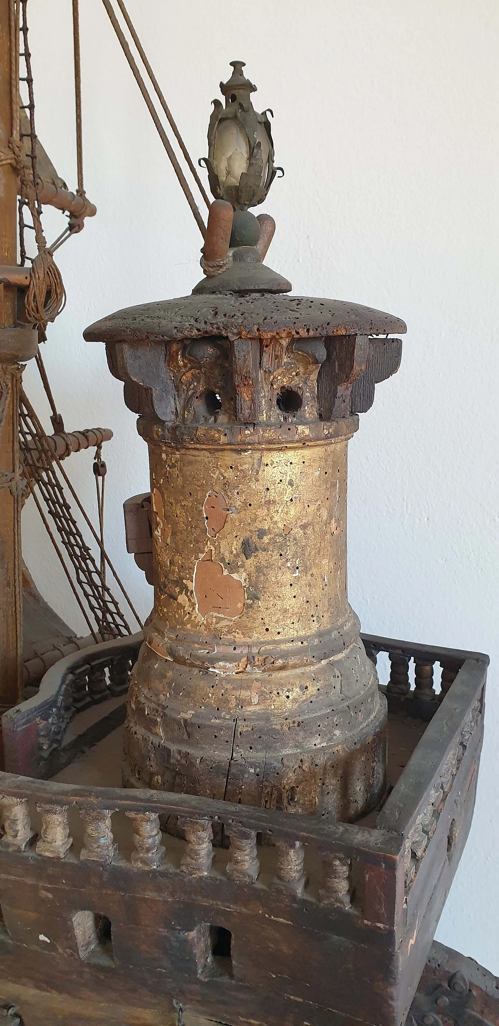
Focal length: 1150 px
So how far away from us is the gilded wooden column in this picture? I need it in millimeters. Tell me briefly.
About 739 mm.
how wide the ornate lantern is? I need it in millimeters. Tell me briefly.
Maybe 42 mm.
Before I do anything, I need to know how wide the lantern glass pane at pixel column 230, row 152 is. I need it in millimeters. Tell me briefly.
Around 23 mm, I'd say.
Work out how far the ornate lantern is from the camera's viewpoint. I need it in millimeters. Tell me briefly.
I'd estimate 752 mm.
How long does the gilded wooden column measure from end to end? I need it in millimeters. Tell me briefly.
360 mm or so.
